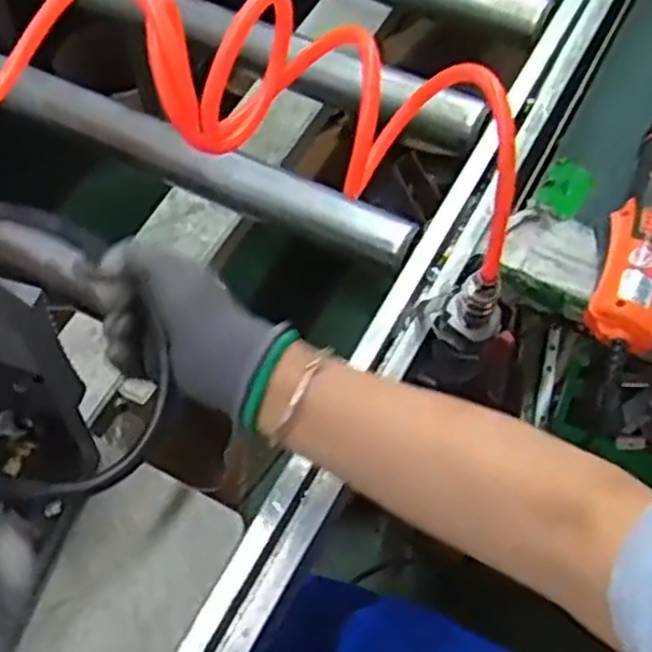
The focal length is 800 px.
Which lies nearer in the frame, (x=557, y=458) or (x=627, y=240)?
(x=557, y=458)

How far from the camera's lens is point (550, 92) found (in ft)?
2.351

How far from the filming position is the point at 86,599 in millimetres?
488

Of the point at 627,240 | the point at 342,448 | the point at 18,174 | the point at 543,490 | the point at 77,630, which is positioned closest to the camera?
the point at 543,490

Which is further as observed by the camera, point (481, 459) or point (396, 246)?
point (396, 246)

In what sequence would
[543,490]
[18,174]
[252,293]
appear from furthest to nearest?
[252,293]
[18,174]
[543,490]

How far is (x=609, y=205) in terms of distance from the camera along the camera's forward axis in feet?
1.972

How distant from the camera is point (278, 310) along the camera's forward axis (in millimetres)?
1408

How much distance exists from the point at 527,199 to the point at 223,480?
585 millimetres

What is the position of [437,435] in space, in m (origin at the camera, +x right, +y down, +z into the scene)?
(0.056, 0.056, 0.408)

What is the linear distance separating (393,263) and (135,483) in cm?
27.8

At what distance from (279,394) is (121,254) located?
0.131 meters

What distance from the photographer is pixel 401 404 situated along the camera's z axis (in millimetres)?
418

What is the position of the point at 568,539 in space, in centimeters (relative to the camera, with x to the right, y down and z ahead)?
(11.1, 9.9, 37.0)

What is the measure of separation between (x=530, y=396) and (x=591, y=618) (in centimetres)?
63.5

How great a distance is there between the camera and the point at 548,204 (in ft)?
2.024

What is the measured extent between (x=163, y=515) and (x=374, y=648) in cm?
17.7

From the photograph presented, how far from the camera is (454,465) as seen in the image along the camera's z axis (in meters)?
0.402

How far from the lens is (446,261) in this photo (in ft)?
2.083

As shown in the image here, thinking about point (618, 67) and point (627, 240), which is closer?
point (627, 240)

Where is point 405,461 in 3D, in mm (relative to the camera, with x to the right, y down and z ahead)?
(41, 70, 412)

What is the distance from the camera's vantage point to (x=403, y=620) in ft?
1.915

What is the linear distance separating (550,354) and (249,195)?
0.483 meters
